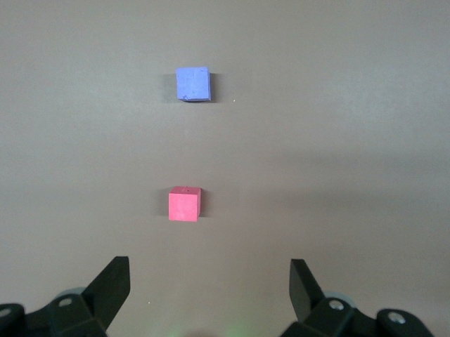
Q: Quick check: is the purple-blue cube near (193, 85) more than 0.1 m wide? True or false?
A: false
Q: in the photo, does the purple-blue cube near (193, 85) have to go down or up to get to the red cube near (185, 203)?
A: down
